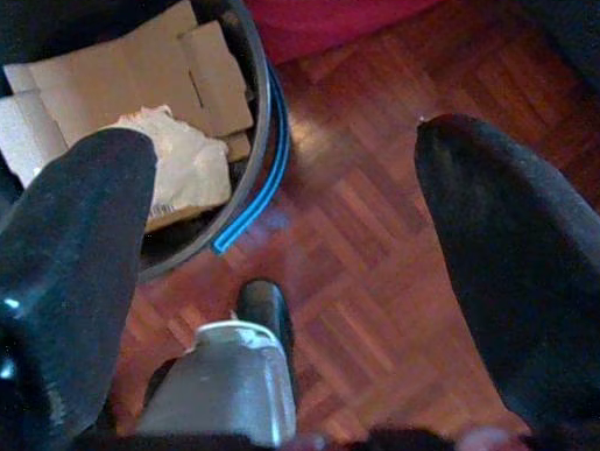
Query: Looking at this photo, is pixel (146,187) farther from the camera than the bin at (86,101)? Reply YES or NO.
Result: NO.
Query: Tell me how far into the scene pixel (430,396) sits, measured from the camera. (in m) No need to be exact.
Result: 0.65 metres.
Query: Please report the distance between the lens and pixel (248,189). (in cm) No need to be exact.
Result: 39 centimetres.
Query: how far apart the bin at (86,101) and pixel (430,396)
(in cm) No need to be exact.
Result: 57 centimetres.
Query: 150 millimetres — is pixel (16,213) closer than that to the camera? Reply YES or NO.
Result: YES.
